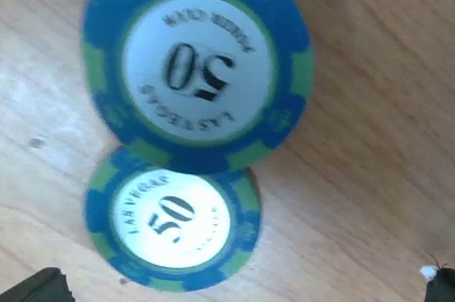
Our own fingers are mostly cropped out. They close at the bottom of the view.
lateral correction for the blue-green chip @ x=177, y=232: left
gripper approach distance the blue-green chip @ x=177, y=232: 1 centimeter
